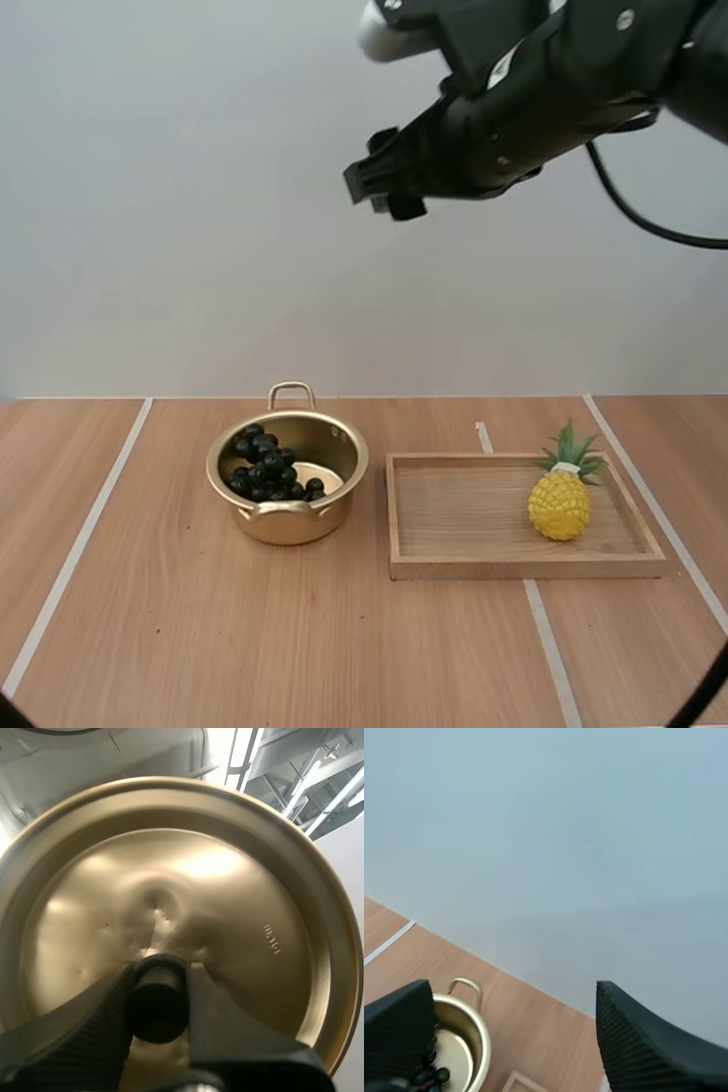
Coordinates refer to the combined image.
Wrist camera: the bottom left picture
- Give an estimate of the distance between the spot at [90, 775] and the lid @ [252, 879]. Answer in centimetres. Answer in a sentence.
- It's about 219.2 cm.
- Which is closer: the spot at [103, 760], the spot at [189, 945]? Answer in a sentence.
- The closer one is the spot at [189, 945].
- Can you tell if the lid @ [252, 879] is more than 20 cm away from the camera?
- no
- Distance of the spot at [172, 833] from the lens in centimetres? Answer in a sentence.
- I'd estimate 15.4 cm.
- Can you tell how far the spot at [205, 874] is from the camera in centimetres? Tell me briefly.
- Close to 15.1 cm.
